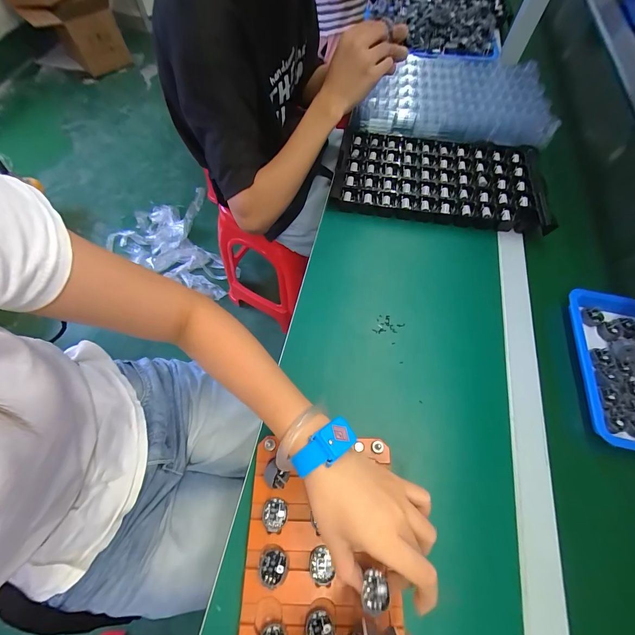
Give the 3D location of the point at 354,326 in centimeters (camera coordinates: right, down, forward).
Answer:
(5.3, 1.3, 43.5)

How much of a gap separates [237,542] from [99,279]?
0.29 m

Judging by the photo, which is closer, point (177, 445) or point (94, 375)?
point (94, 375)

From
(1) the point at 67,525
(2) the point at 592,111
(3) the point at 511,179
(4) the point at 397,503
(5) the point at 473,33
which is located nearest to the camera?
(4) the point at 397,503

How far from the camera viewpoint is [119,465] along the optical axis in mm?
357

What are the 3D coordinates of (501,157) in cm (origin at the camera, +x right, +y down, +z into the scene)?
(33.4, -29.2, 55.0)

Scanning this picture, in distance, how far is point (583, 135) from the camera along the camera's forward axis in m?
1.32

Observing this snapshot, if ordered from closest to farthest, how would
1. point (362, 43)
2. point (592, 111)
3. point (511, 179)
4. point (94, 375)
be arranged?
point (94, 375) < point (362, 43) < point (511, 179) < point (592, 111)

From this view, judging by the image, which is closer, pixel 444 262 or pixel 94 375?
pixel 94 375

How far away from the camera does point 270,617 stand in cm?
27.8

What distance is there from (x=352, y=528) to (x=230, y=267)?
101.3 centimetres

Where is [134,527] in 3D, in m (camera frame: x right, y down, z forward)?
(-0.231, 0.266, 0.383)

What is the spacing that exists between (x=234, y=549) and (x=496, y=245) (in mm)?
546

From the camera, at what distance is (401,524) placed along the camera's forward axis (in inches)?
9.24

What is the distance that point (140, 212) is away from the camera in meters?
1.36

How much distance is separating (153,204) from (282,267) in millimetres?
946

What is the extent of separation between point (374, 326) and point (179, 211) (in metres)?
1.28

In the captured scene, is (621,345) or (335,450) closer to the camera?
(335,450)

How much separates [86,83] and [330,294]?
2.18 m

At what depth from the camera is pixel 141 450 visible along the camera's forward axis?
1.237 feet

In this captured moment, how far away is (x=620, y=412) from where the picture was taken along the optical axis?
37.3 cm

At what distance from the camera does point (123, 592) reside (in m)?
0.37

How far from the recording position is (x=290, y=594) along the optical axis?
28.6 cm
